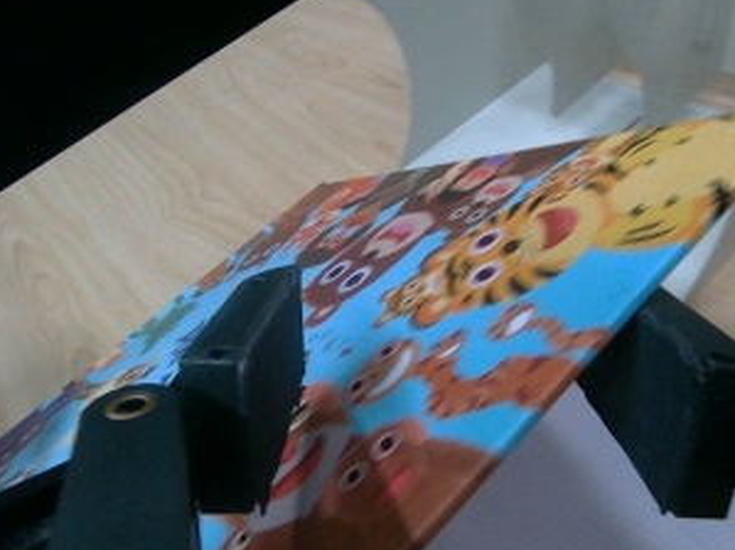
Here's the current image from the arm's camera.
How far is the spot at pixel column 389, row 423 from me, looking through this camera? 0.087 meters
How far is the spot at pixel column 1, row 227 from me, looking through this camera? 0.438 meters
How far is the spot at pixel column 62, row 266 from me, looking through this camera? 0.377 meters
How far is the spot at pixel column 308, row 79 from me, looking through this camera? 0.442 meters
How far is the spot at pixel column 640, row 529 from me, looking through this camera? 0.175 meters
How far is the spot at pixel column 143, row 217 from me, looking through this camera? 0.385 meters
